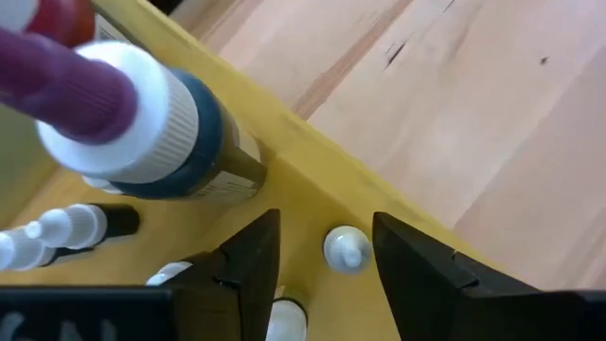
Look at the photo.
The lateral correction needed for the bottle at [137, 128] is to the left.
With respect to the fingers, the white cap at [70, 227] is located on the left.
